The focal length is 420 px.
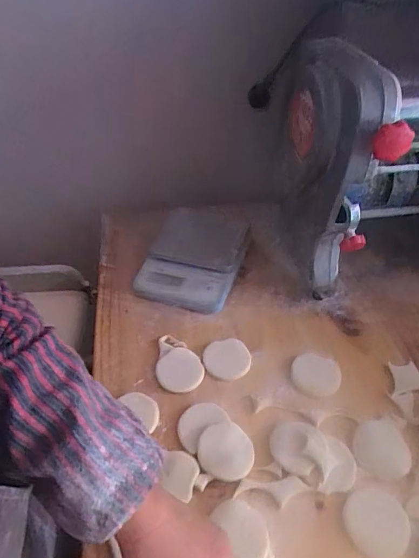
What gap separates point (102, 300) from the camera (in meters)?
0.713

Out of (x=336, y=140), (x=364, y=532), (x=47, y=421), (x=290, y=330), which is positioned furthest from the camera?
(x=290, y=330)

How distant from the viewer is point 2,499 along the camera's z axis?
0.802ft

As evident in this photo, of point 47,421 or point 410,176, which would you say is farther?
point 410,176

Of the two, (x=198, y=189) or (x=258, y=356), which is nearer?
(x=258, y=356)

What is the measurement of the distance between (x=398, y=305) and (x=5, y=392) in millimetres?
616

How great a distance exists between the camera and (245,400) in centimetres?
57.7

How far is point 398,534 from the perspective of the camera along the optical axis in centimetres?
45.6

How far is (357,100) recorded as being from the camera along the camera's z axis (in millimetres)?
478

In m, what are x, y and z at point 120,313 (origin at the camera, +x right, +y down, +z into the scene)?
(-0.146, 0.056, 0.689)

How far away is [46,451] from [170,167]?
81.6 cm

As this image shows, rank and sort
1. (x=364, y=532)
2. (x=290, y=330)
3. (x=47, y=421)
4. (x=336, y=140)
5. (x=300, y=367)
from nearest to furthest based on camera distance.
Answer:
(x=47, y=421) → (x=364, y=532) → (x=336, y=140) → (x=300, y=367) → (x=290, y=330)

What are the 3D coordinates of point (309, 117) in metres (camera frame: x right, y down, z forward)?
(0.139, -0.224, 0.585)

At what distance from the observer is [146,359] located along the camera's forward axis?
2.050 feet

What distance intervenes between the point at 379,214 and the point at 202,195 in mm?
486

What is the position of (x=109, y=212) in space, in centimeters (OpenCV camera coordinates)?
(-21.7, -14.3, 91.5)

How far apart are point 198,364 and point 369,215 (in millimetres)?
376

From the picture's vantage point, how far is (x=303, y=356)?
634 mm

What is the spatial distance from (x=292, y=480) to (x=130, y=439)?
0.804 ft

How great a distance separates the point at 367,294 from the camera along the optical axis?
741mm

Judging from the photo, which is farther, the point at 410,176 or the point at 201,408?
the point at 410,176

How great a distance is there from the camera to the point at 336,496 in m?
0.483

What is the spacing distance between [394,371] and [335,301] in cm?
15.3
